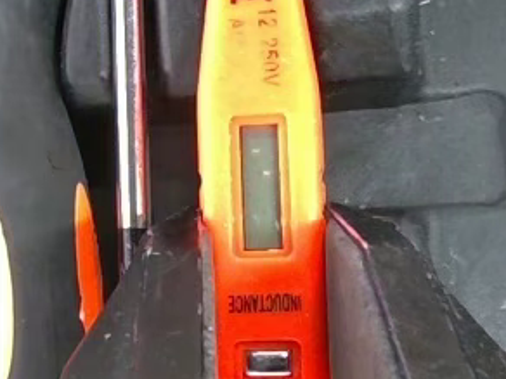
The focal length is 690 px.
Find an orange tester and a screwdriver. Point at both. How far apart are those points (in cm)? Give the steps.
Orange tester: at (260, 127), depth ≈ 9.2 cm
Screwdriver: at (21, 288), depth ≈ 9.7 cm
Gap across the image ≈ 4.0 cm
Depth gap = 9.7 − 9.2 = 0.5 cm
Total distance = √(gap across the image² + depth gap²) = √(4.0² + 0.5²) = 4.0 cm
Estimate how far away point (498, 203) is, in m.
0.108
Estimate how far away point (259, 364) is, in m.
0.090
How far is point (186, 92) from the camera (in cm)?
10.3
